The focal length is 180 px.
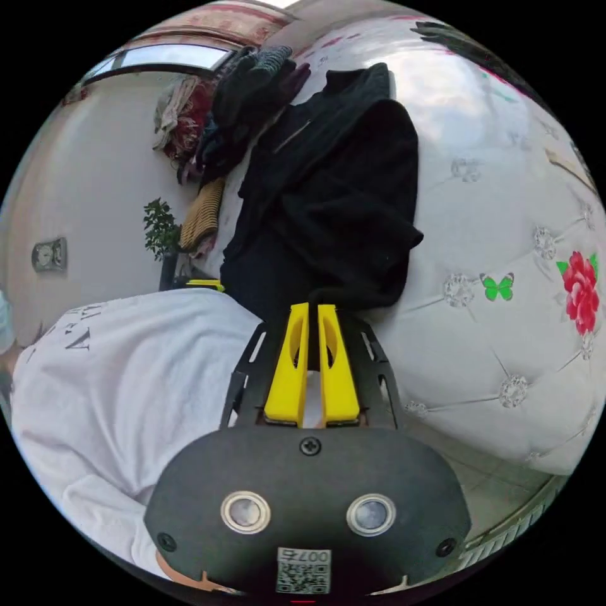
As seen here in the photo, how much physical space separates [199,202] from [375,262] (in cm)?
133.8

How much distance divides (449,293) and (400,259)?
3.31 inches

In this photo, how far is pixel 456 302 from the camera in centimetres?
17.6

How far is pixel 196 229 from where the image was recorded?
3.315 ft

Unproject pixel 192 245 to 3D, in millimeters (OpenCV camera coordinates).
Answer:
(-819, -461, 1101)

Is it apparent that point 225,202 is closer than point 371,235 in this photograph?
No

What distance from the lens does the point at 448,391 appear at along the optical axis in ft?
0.568

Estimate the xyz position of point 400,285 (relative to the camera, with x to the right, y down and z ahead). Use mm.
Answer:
(138, -33, 230)

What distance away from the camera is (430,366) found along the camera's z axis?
19.6 cm

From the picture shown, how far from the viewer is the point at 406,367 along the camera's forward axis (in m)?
0.220

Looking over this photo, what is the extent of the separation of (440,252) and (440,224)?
0.041 meters

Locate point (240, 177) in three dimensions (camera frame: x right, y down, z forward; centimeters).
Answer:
(-35.4, -73.1, 78.7)

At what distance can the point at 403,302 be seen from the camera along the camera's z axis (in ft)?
0.749

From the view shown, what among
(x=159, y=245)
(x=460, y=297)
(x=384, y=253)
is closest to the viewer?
(x=460, y=297)

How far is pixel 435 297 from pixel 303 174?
37.9 cm

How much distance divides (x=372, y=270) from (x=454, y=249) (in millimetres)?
125

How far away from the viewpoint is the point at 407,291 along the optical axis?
8.84 inches

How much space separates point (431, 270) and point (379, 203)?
0.441 feet

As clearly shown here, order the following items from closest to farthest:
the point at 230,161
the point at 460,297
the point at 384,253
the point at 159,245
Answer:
the point at 460,297, the point at 384,253, the point at 230,161, the point at 159,245

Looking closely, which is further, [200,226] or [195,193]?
[195,193]

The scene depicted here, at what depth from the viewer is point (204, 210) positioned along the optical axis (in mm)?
964

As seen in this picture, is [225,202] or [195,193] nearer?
[225,202]

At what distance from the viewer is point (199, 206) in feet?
3.255
